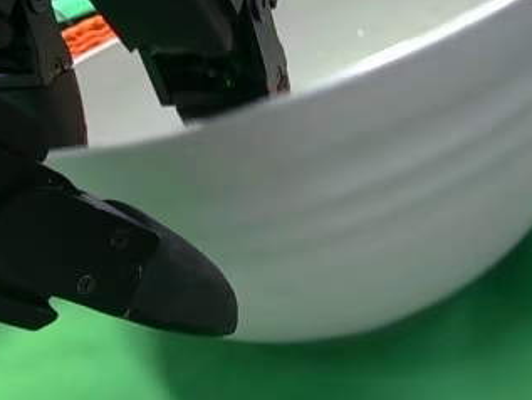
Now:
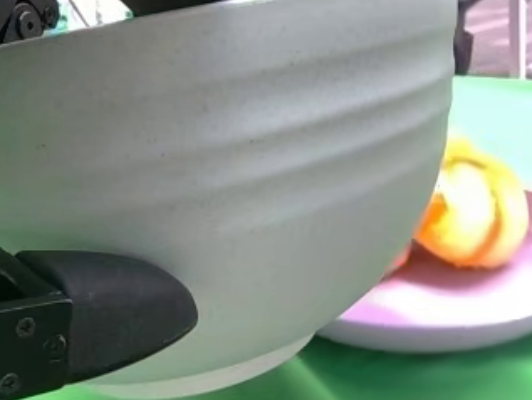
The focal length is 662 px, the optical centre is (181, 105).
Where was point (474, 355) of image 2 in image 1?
out of view
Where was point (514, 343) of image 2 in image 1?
out of view
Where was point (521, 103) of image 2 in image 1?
out of view
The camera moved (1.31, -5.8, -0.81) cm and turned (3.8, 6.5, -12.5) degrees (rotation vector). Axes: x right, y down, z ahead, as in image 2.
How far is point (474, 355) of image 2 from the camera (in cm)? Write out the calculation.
In image 1: out of view, so can't triangulate
Depth ≈ 30.1 cm
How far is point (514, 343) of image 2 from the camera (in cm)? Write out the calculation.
In image 1: out of view, so can't triangulate
Depth ≈ 30.5 cm
